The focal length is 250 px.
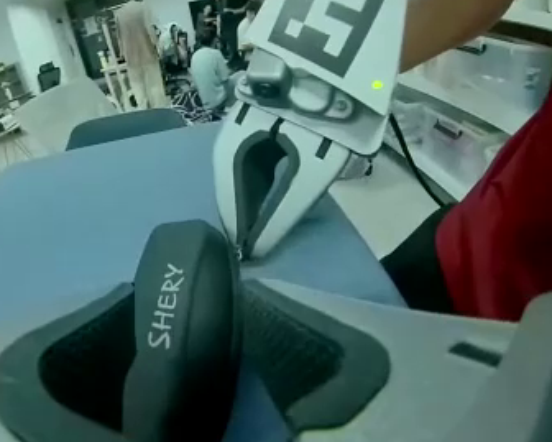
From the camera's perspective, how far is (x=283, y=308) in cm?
8.1

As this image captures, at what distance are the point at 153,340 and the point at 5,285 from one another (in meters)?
0.236

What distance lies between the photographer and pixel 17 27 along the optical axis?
5.550ft

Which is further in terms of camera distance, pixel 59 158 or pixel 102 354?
pixel 59 158

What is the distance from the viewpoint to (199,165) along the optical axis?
33.1cm

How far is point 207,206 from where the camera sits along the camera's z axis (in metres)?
0.263

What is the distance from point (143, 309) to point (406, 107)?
171.9 cm

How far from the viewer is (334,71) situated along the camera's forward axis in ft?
0.373

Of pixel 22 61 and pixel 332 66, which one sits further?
pixel 22 61

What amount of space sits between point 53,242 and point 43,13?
5720mm

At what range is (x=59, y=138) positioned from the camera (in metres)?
0.544

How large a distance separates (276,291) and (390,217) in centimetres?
144.8

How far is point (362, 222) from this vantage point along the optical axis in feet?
4.631

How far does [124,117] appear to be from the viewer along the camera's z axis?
17.32 inches

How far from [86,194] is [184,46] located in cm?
460.9

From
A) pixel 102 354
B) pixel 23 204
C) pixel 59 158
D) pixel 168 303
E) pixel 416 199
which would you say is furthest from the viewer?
pixel 416 199

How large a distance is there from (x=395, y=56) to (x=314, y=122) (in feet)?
0.193

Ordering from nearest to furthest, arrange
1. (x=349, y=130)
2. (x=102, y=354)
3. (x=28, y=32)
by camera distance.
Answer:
(x=102, y=354) → (x=349, y=130) → (x=28, y=32)

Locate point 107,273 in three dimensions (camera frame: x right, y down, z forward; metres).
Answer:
(-0.149, 0.056, 0.196)

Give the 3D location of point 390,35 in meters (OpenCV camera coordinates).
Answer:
(0.060, -0.081, 0.099)

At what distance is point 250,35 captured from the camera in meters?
0.119

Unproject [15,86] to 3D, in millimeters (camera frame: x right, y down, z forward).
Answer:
(-4234, -2117, 2188)

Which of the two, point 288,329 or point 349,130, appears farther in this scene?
point 349,130
